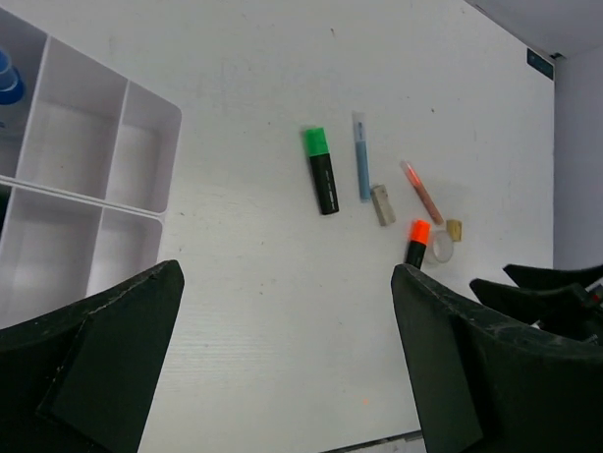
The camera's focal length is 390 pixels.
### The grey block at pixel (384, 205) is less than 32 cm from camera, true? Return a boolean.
false

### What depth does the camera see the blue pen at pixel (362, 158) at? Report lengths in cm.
51.1

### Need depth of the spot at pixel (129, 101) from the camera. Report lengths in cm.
31.3

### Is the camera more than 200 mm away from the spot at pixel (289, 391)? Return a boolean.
true

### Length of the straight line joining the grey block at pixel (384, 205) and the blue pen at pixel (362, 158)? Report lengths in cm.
7.0

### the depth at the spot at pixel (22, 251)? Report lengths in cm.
31.0

